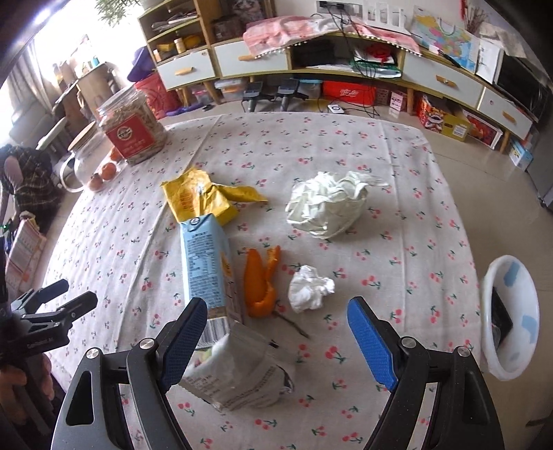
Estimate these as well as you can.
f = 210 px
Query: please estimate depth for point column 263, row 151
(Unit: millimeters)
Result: It's 290 millimeters away.
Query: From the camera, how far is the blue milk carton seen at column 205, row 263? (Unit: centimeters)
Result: Somewhere near 16.4 centimeters.
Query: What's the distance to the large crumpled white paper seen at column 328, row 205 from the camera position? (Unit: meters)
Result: Maybe 0.176 meters.
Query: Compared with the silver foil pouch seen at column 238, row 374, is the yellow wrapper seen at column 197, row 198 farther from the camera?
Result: Yes.
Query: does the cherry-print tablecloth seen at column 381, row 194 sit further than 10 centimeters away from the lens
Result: Yes.
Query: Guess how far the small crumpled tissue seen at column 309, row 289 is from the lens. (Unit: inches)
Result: 7.0 inches from the camera.
